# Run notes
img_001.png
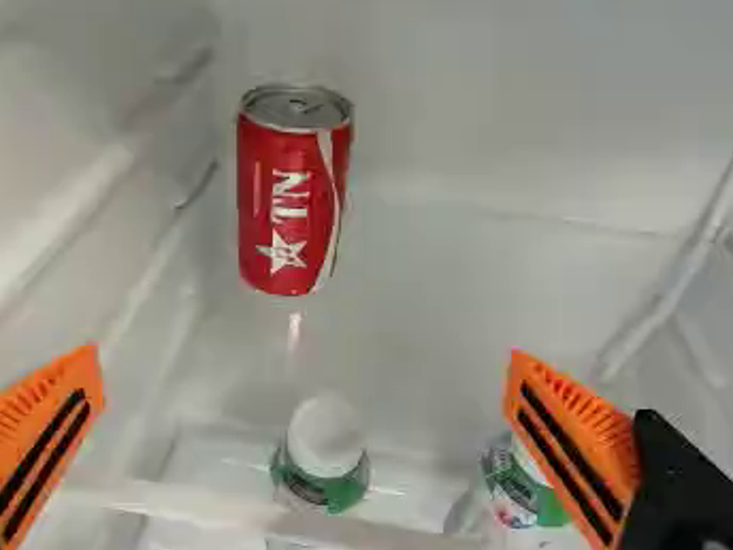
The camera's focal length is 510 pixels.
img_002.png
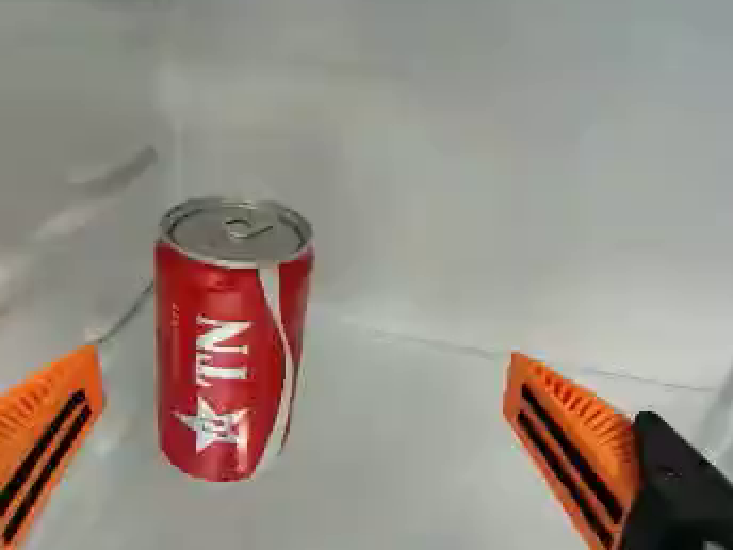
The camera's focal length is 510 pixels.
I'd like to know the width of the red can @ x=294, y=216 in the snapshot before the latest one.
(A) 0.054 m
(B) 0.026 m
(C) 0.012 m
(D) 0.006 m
(A) 0.054 m
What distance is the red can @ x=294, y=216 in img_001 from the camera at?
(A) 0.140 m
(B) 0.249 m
(B) 0.249 m
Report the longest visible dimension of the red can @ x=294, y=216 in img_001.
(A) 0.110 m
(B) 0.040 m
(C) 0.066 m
(A) 0.110 m
